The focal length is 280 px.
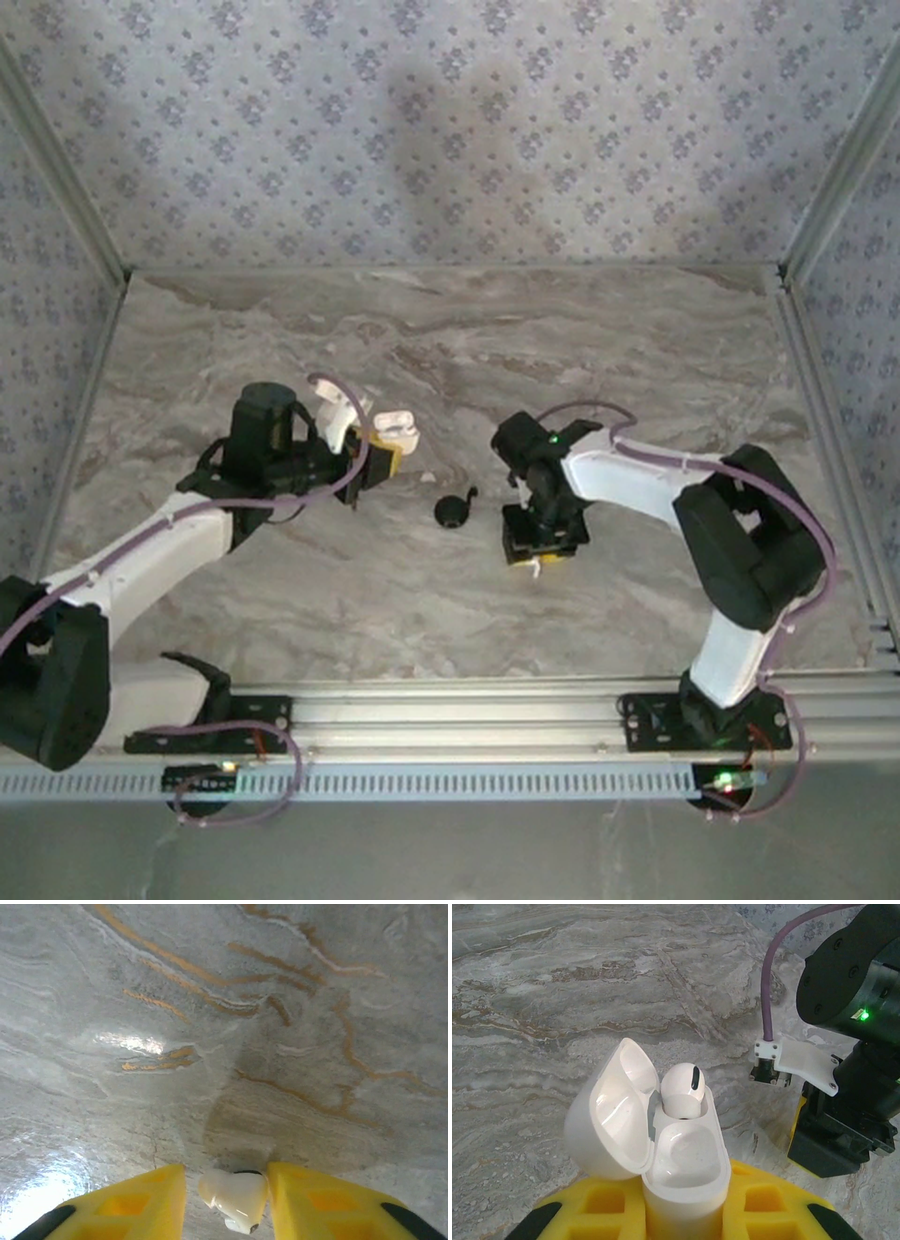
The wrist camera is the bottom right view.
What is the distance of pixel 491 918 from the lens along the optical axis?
1.186ft

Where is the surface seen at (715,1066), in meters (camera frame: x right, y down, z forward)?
(0.050, -0.007, 0.339)

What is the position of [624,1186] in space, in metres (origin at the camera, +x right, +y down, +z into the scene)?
(-0.012, 0.028, 0.068)

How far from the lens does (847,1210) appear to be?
284 millimetres

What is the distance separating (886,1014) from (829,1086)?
0.225 feet

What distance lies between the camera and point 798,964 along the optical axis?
0.569 meters

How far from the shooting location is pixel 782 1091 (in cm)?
34.9

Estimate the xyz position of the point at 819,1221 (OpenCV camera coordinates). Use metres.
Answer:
(0.030, 0.031, 0.056)

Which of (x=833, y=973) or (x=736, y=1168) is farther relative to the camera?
(x=833, y=973)

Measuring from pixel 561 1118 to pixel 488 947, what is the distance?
0.245 meters

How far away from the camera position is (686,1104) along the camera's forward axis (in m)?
0.079

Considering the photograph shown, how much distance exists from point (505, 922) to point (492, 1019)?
178mm

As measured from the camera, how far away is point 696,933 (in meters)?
0.508

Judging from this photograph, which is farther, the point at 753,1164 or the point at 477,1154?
the point at 753,1164

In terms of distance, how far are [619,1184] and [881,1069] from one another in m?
0.189

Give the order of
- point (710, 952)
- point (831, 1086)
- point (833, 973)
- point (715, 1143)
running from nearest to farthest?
point (715, 1143) < point (833, 973) < point (831, 1086) < point (710, 952)

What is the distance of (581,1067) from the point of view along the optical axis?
0.920ft

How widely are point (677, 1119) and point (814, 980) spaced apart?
12.3 centimetres

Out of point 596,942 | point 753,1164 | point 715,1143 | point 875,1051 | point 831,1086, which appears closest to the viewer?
point 715,1143

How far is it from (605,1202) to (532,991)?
12.33 inches

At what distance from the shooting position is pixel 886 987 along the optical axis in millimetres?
137

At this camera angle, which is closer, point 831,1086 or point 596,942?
point 831,1086

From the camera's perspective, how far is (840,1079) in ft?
0.651
